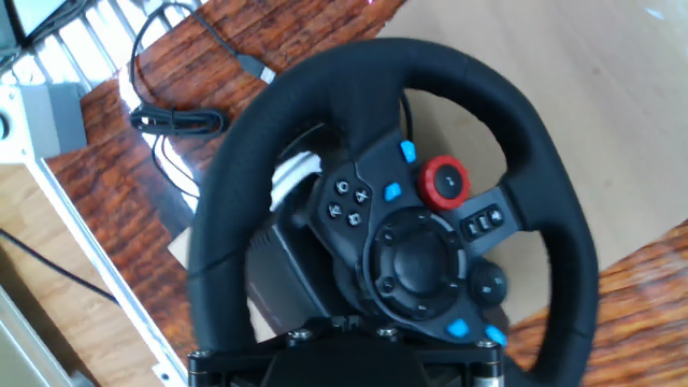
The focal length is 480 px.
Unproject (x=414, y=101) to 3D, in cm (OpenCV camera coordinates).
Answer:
(5.7, -8.5, 41.8)

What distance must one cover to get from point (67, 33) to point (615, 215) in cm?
54.6

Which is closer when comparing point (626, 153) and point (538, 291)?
point (626, 153)

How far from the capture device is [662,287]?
1.350 feet

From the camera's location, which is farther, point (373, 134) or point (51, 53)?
point (51, 53)

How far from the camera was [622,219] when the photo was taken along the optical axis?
398 millimetres

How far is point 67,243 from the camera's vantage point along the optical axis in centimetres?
60.1

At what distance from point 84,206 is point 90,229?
0.093 ft

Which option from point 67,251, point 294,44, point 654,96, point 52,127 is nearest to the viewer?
point 654,96

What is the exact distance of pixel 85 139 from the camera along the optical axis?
20.68 inches

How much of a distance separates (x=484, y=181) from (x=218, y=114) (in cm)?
25.9

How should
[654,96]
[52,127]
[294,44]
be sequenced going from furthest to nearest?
[52,127], [294,44], [654,96]

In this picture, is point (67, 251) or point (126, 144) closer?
point (126, 144)

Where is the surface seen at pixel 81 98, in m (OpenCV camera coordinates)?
(-0.285, -0.109, 0.520)

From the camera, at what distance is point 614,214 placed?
398 mm

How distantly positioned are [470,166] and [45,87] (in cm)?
41.9

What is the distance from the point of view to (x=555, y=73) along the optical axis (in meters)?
0.378

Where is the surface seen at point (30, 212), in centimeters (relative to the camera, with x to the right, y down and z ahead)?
(-39.2, 1.5, 60.1)

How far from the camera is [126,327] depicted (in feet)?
2.047

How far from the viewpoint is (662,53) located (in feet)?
1.160

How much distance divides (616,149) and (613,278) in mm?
115

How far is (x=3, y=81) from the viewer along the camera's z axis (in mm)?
521

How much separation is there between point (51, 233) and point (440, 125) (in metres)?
0.496
